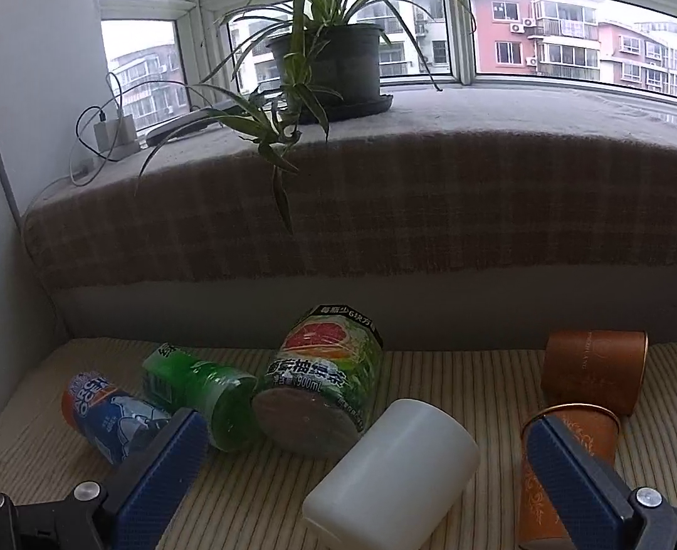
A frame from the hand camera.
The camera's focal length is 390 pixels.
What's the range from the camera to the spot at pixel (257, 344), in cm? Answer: Maybe 45.5 centimeters.
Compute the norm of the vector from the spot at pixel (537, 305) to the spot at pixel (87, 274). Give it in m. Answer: Estimated: 0.567 meters.
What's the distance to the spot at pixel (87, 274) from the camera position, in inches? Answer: It's 18.1 inches away.
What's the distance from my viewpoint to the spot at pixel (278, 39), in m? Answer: I'd estimate 0.388 meters.
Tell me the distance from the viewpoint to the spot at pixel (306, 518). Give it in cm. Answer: Maybe 18.4 centimeters.
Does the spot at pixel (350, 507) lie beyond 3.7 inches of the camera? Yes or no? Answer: Yes.
